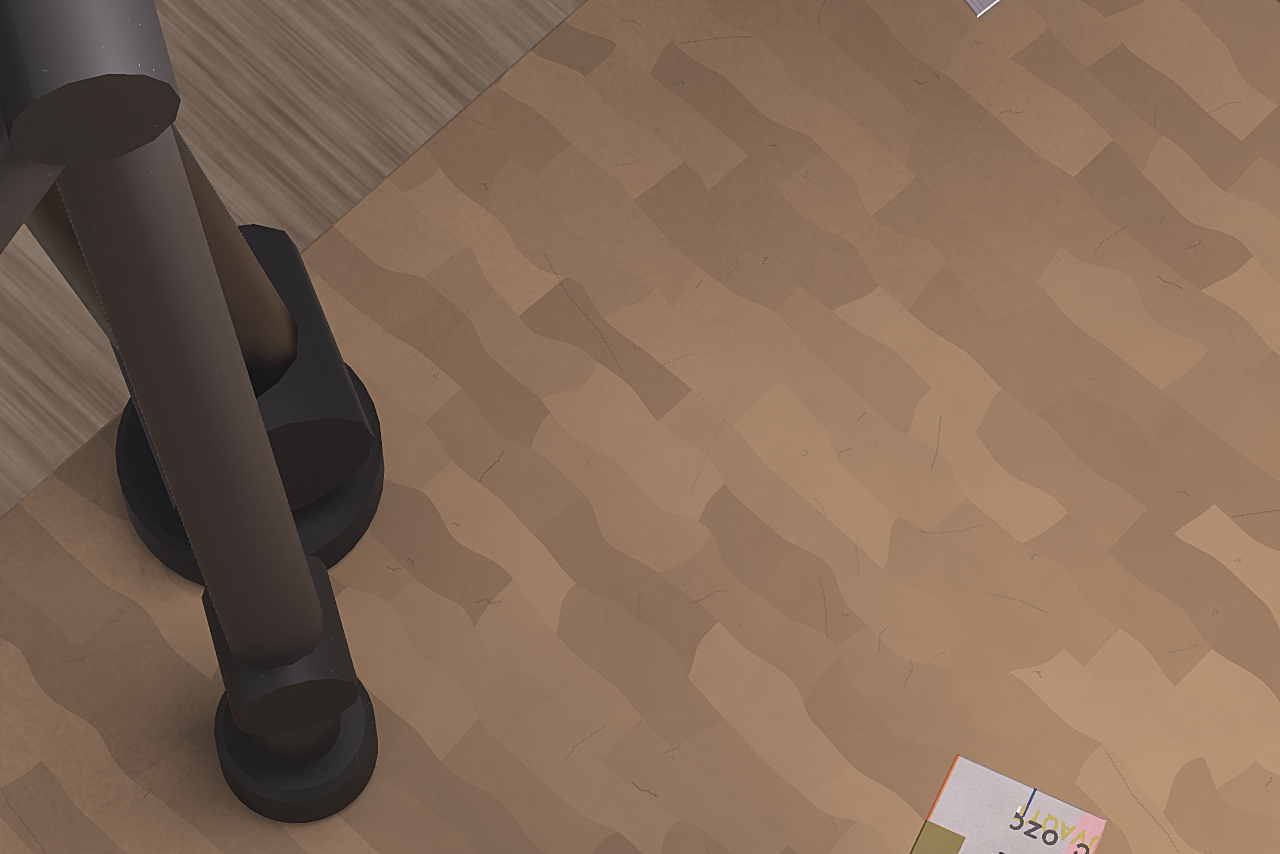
[INFO] pixel column 746, row 727 z distance from camera (metres): 1.9
[INFO] pixel column 265, row 679 range from camera (metres): 1.8
[INFO] farther one between pixel column 700, row 666 and pixel column 248, row 63: pixel column 248, row 63
[INFO] pixel column 74, row 480 range from camera (metres): 2.0
[INFO] depth to pixel column 142, row 431 (metres): 2.0
